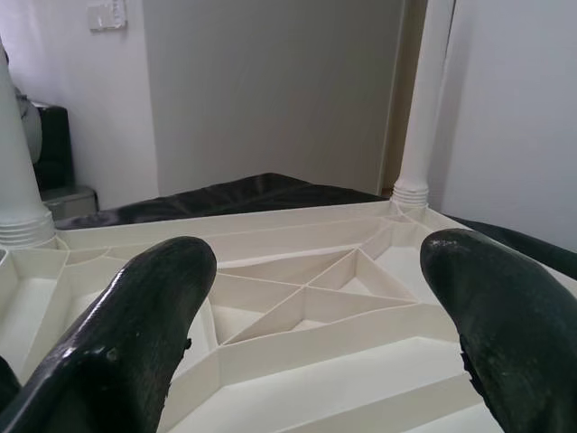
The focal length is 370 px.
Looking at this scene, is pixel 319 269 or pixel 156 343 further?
pixel 319 269

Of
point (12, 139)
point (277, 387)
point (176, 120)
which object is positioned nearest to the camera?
point (277, 387)

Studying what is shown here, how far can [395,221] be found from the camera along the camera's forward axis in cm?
49.6

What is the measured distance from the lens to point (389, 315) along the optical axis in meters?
0.29

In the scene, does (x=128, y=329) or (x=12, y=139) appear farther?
(x=12, y=139)

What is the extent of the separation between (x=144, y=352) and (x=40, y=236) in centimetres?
41.3

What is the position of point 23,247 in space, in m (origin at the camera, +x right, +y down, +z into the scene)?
(-0.280, 0.033, 0.386)

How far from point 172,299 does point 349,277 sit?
1.127 feet

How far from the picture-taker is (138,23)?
901 millimetres

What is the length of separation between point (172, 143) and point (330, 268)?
71.8cm

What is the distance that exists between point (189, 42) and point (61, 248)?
63.7 centimetres

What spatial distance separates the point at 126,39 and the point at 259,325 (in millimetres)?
956

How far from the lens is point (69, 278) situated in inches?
14.61

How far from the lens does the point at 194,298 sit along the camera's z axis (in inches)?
3.47

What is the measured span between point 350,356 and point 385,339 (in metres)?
0.03

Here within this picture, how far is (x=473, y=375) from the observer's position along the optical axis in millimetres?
80

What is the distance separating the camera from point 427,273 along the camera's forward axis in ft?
0.33

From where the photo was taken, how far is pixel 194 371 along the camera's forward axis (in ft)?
0.78

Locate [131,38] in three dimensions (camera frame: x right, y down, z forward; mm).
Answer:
(-409, -463, 942)

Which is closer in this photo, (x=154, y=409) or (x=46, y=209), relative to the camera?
(x=154, y=409)

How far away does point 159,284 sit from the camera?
0.07 metres

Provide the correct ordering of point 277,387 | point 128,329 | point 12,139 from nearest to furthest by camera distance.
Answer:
1. point 128,329
2. point 277,387
3. point 12,139

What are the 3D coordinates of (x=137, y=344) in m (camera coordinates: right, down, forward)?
(-0.026, 0.022, 0.063)
